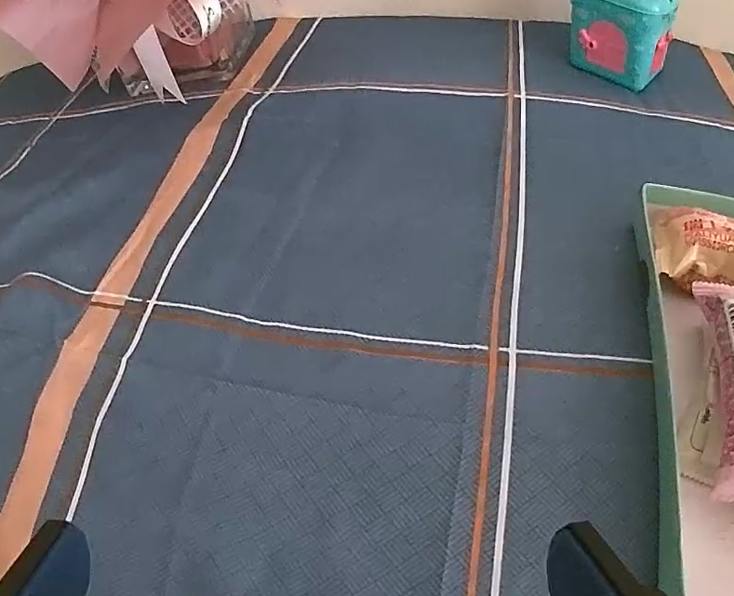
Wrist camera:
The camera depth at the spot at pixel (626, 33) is 15 inches.
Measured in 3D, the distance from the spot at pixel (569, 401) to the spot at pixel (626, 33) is 12 inches.
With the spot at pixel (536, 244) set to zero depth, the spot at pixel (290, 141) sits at 3 inches.
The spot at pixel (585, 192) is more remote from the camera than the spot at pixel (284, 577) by 5 inches.
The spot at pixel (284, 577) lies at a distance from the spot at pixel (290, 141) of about 11 inches.
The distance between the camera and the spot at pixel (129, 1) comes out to 14 inches.
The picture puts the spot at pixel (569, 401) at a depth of 10 inches.
